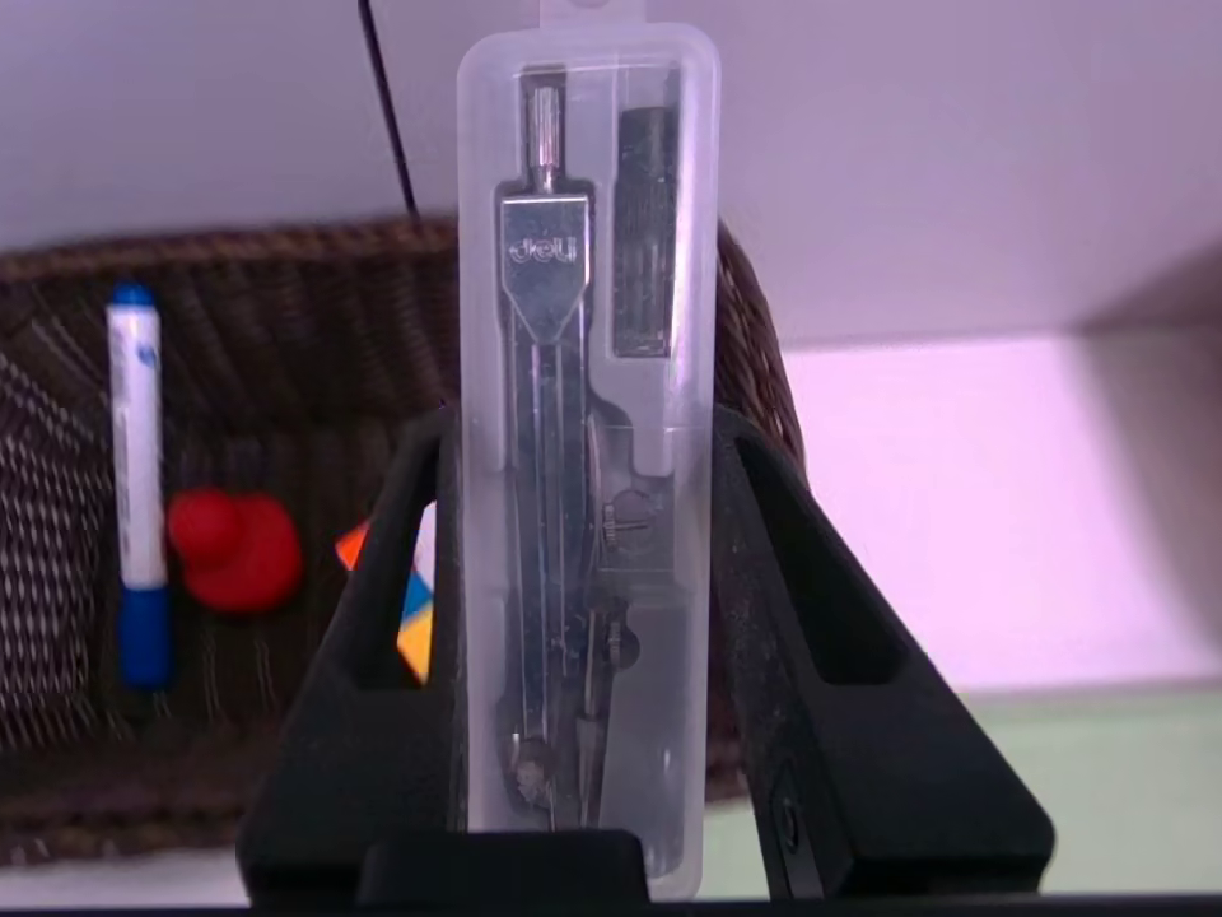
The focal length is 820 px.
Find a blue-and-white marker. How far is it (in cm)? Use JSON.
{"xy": [133, 316], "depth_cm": 28.5}
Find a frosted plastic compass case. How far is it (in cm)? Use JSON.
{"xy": [586, 99], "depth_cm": 10.8}
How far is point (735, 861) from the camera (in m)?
0.293
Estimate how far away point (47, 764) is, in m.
0.260
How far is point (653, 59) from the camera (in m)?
0.107
